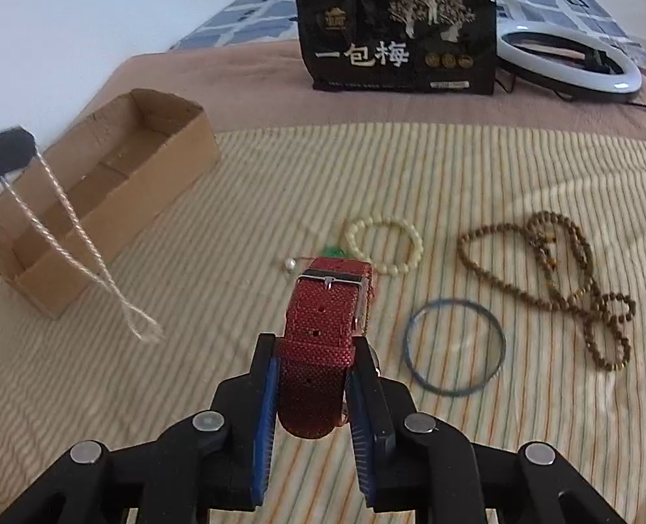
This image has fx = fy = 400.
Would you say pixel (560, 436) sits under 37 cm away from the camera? Yes.
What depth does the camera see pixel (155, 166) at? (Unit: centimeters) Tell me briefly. Pixel (155, 166) lies at roughly 34.2 cm from the camera.
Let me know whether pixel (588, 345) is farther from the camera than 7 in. Yes.
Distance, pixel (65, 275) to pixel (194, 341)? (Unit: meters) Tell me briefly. The distance of pixel (65, 275) from pixel (194, 341) is about 0.142 m.
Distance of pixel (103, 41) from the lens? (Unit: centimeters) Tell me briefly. The range from the camera to pixel (103, 41) is 59.5 cm.
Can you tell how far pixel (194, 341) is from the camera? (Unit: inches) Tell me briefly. The distance from the camera to pixel (194, 341) is 11.2 in.
